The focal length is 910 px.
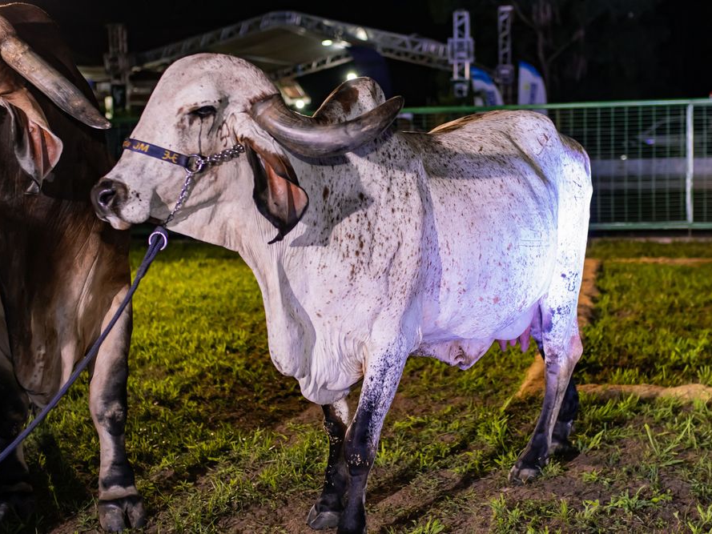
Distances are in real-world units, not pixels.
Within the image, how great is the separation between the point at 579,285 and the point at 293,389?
2.00 meters

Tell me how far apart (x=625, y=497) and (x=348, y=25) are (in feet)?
59.8

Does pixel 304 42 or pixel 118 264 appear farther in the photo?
pixel 304 42

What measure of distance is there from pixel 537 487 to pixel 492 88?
56.2 ft

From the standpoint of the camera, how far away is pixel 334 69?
24.8 m

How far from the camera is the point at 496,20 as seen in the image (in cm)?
2943

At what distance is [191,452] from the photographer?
4.22 metres

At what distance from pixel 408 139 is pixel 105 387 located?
4.93 feet

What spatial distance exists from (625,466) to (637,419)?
2.05 feet

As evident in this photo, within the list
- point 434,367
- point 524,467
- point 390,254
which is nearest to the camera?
point 390,254

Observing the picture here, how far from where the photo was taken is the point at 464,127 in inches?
154

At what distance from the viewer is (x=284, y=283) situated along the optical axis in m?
3.02

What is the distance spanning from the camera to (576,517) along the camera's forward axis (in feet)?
11.1

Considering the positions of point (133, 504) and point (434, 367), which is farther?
point (434, 367)

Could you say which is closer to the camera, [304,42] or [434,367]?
[434,367]

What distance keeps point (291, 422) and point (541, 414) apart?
4.43 feet

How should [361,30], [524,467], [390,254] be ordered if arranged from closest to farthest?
[390,254], [524,467], [361,30]

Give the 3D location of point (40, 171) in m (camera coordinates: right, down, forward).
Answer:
(-1.10, -0.33, 3.18)

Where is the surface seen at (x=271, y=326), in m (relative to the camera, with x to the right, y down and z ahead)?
(-0.29, 0.20, 3.06)

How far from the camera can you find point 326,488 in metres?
3.43

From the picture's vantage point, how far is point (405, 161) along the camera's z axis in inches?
125

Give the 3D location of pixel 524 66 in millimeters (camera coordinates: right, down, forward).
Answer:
(4071, -4823, 21827)

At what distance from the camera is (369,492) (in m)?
3.72
